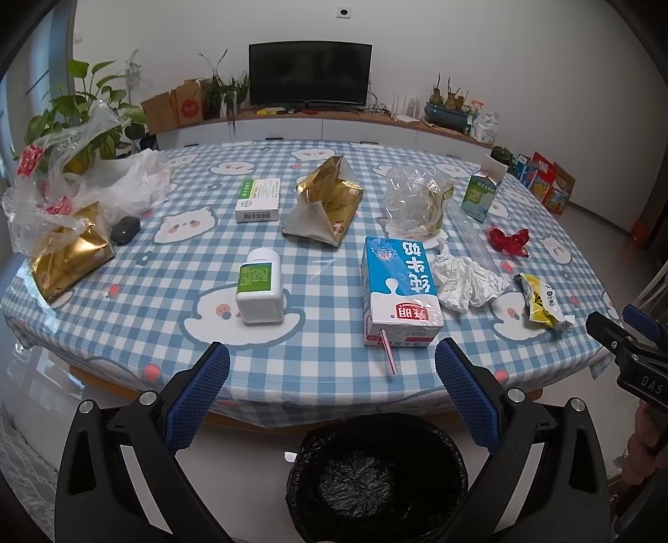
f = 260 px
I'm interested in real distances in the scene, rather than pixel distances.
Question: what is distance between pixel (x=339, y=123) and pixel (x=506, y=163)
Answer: 1.26 m.

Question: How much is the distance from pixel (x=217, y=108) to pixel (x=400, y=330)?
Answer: 1.64 m.

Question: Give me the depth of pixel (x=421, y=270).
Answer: 0.24 m.

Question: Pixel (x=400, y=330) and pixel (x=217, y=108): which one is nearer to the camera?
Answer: Pixel (x=400, y=330).

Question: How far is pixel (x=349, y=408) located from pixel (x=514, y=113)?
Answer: 2.24 m.

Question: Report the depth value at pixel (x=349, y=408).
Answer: 0.21 m.

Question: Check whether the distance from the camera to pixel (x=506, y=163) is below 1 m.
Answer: No.

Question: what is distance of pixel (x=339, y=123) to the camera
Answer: 1.31 m.

